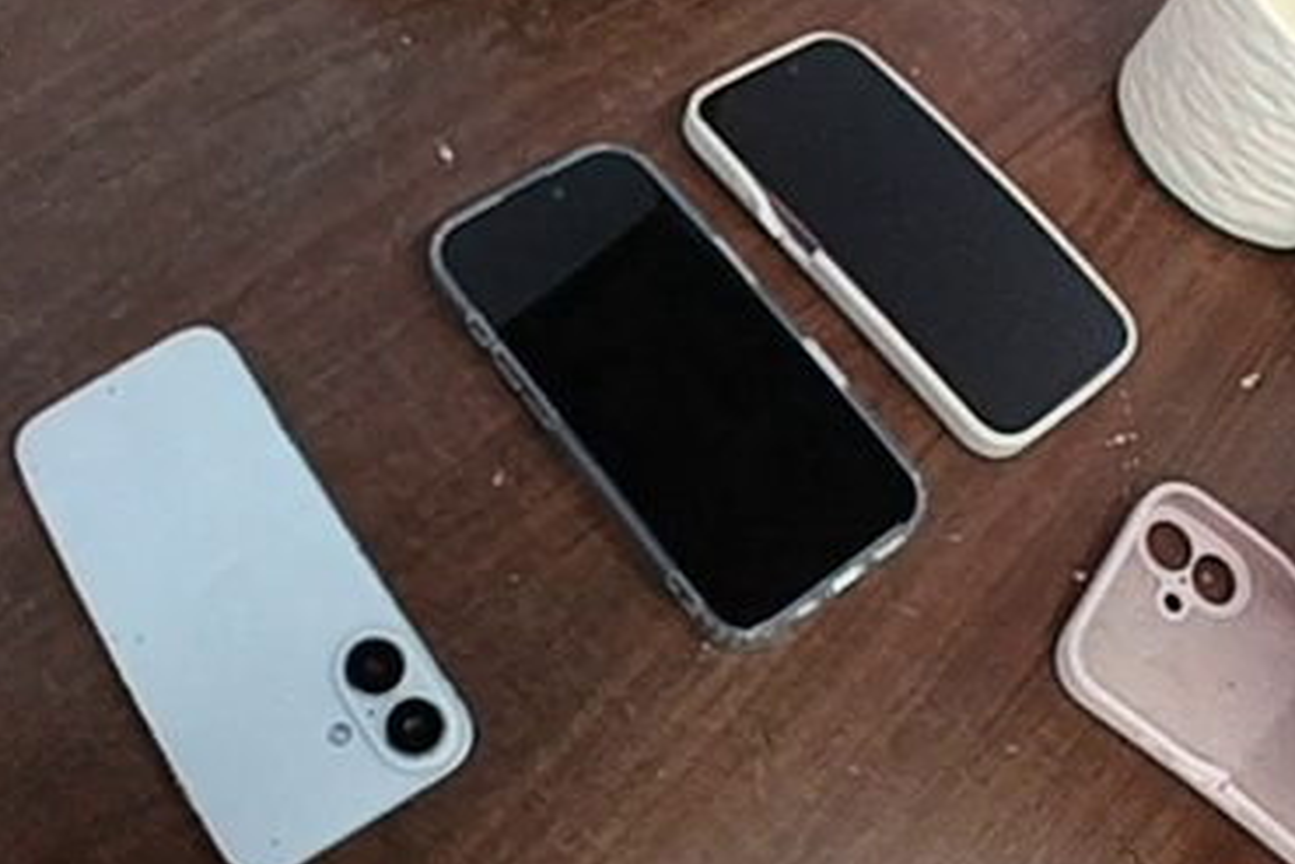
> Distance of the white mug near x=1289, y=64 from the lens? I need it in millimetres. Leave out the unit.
306
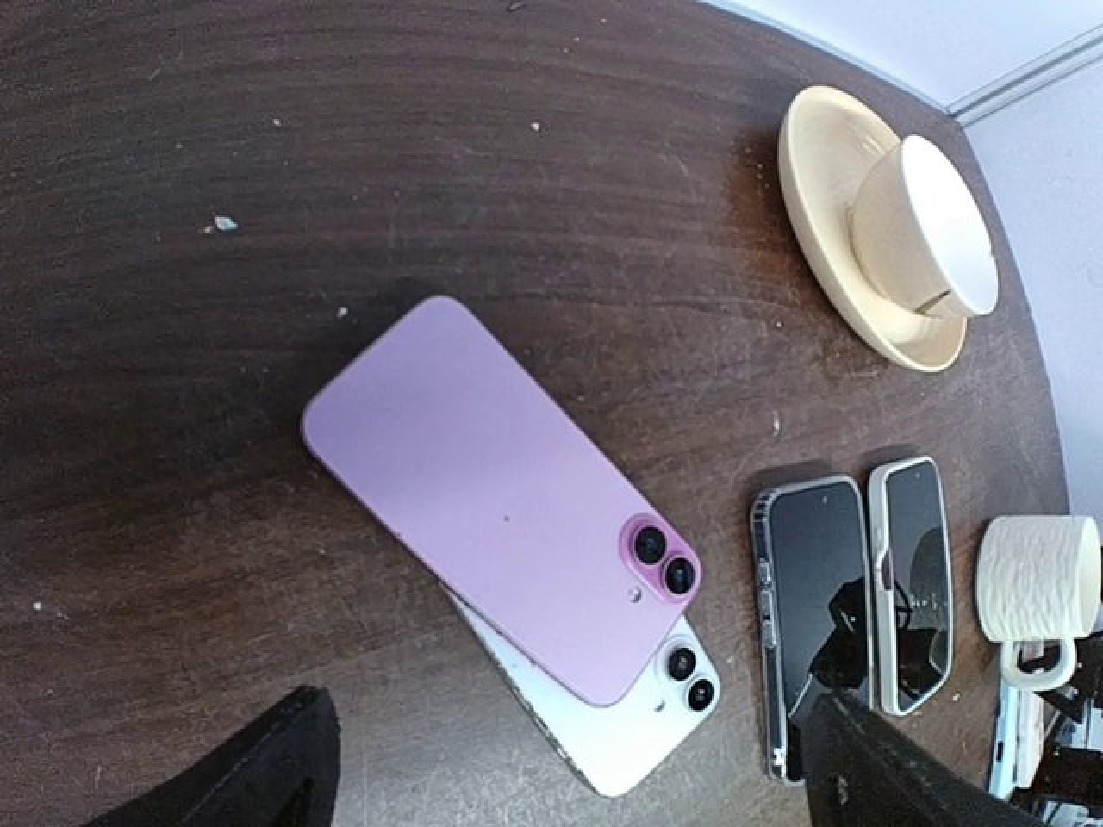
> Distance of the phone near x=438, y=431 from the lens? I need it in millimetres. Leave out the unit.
179
